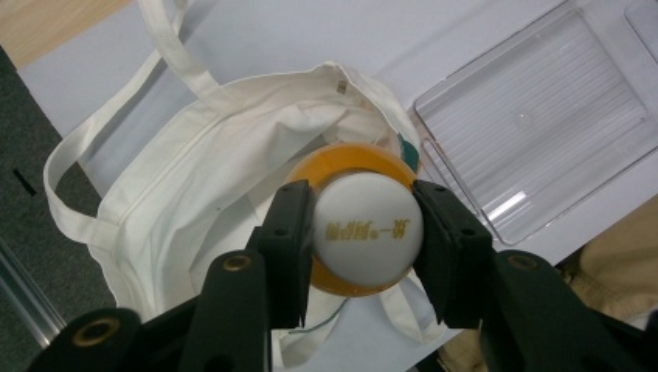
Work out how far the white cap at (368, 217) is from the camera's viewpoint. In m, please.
Close to 0.091 meters.
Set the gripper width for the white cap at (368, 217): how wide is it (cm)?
I'd say 2.9 centimeters.
